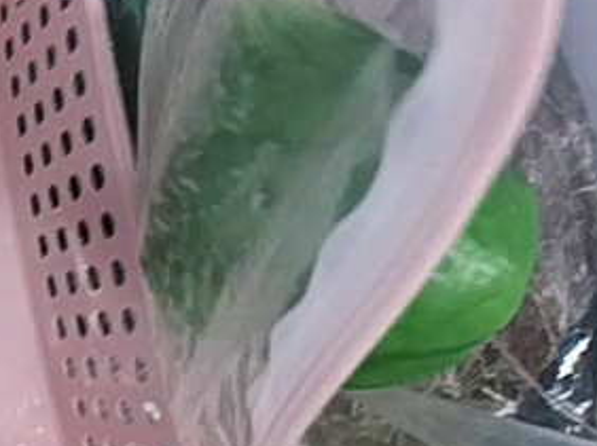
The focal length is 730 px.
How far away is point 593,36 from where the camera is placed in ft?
2.155

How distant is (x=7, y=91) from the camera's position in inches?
9.85

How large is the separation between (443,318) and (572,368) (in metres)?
0.393

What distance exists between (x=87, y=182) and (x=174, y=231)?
41 millimetres

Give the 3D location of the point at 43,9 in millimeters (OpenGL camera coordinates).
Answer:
(-86, 71, -226)

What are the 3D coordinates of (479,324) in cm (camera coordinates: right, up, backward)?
(4.3, -2.5, -16.8)

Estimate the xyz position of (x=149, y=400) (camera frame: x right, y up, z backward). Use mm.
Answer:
(-44, -55, -214)

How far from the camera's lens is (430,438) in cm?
39.5

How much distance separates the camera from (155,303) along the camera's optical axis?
0.207 metres

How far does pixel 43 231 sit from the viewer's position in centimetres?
24.5

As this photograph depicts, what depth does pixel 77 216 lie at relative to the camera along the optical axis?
0.745 feet

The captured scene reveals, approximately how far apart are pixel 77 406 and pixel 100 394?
2.2 cm

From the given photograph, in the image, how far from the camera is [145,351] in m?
0.211

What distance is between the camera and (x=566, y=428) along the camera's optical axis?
19.13 inches

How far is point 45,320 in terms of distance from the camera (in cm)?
25.3
